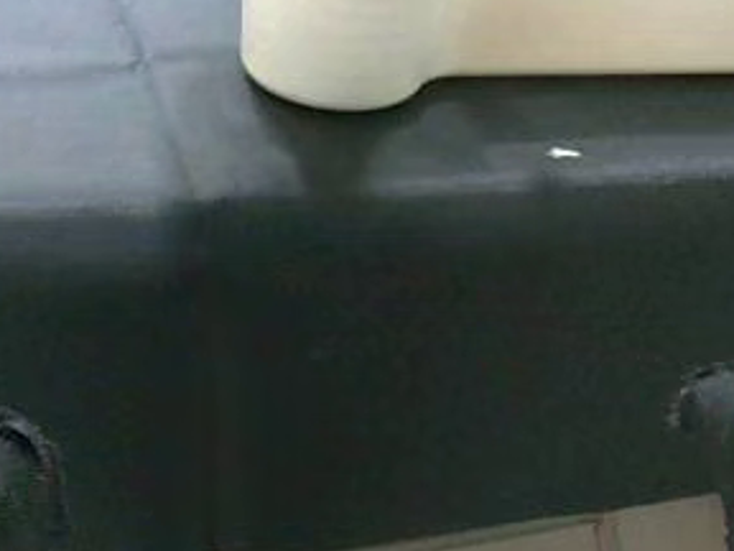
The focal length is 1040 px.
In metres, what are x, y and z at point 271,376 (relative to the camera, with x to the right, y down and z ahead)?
(-0.024, 0.025, 0.257)

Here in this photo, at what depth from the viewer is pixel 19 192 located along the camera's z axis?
0.238 metres

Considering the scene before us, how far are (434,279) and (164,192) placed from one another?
70 mm

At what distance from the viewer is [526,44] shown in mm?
308

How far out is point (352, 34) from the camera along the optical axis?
0.271 m

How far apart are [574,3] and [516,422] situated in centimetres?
12.1

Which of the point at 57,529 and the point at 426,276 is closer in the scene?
the point at 57,529

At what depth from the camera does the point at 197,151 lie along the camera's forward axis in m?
0.262

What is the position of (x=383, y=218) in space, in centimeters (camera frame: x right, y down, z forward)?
(0.4, -1.4, 25.5)

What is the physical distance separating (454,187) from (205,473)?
0.097 metres

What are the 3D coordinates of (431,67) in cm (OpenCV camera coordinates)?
(1.8, -5.9, 30.1)

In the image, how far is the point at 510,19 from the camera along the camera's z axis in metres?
0.301

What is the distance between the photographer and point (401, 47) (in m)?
0.280

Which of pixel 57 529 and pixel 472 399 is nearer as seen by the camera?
pixel 57 529

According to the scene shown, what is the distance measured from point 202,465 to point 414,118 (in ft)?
0.361

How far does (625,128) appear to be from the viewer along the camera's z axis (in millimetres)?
303

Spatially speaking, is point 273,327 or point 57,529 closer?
point 57,529

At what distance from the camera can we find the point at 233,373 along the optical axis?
25.3 cm

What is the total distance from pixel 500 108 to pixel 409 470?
10.6 centimetres

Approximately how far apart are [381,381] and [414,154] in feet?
0.196

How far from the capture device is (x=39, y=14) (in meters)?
0.315
